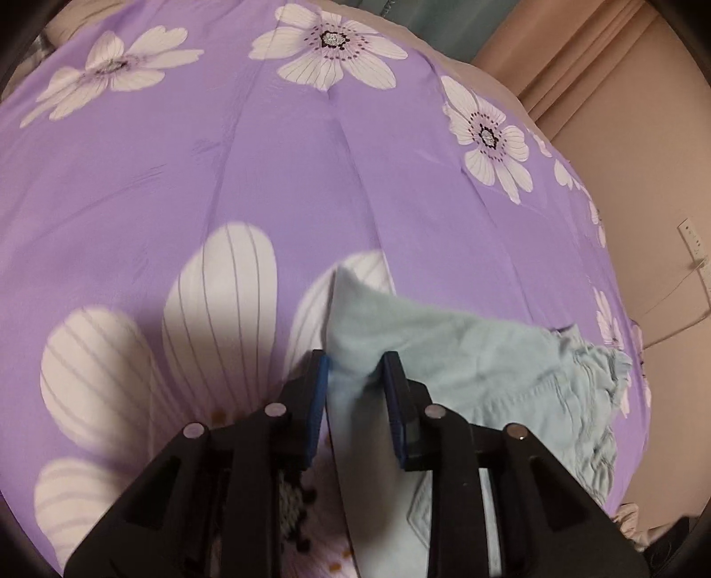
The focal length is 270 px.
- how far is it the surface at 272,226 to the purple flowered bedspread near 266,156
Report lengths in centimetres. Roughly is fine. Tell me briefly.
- Straight line: 6 cm.
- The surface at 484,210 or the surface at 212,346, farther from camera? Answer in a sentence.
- That's the surface at 484,210.
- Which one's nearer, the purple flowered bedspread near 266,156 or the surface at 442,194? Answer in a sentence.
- The purple flowered bedspread near 266,156 is the nearer one.
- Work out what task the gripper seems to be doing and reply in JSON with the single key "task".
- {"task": "handling a garment on a bed, perhaps to fold or pick it up"}
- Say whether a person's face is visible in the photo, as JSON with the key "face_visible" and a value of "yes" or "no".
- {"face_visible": "no"}
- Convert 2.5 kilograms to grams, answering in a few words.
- 2,500 grams
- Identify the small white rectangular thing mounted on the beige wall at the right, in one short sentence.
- It looks like an electrical outlet.
